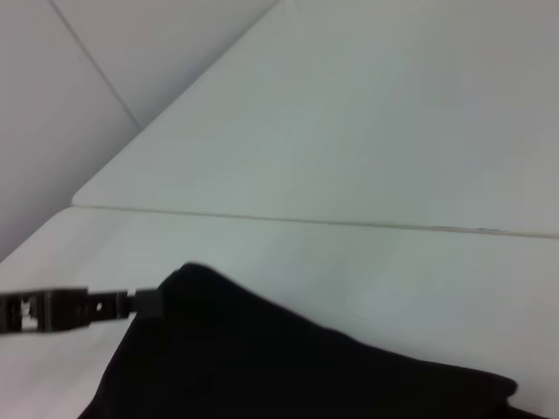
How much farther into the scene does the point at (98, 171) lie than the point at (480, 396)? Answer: 59.6 cm.
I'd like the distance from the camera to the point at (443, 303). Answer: 35.8 cm.
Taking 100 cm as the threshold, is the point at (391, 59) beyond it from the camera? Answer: Nope.
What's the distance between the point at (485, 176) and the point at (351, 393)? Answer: 19.9 cm.
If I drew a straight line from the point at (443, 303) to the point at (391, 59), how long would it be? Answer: 38.4 cm.
